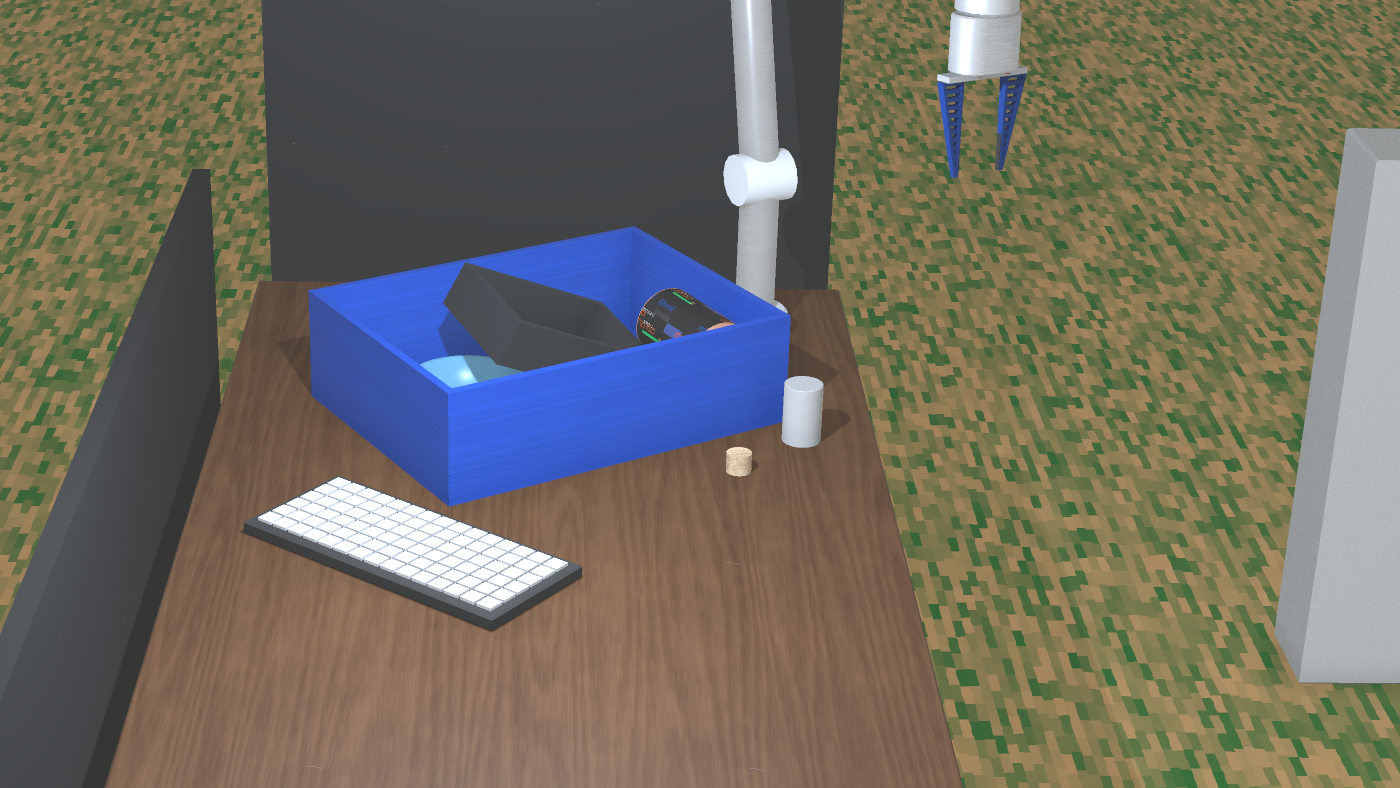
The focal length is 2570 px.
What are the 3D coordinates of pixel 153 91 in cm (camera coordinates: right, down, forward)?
(-128.1, -70.9, 602.0)

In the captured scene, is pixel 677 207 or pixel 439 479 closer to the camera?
pixel 439 479

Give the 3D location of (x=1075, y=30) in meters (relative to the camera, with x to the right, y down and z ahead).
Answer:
(0.990, -0.959, 6.771)

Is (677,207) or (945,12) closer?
(677,207)

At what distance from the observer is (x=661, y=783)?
204.9cm

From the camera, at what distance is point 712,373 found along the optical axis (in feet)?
8.567

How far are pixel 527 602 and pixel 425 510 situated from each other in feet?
0.636

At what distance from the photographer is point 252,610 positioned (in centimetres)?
228.3

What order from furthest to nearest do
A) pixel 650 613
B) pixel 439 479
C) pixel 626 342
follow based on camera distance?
pixel 626 342
pixel 439 479
pixel 650 613

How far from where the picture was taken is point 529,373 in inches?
97.81

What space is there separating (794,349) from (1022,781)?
852mm

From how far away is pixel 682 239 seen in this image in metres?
3.228

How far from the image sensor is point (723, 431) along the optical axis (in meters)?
2.648

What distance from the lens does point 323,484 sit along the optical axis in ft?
8.159

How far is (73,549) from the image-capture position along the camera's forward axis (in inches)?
84.78

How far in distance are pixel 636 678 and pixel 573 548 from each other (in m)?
0.245

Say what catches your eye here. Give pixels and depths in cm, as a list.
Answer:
- keyboard [414, 551]: 236.0 cm

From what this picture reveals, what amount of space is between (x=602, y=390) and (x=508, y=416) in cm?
10.7
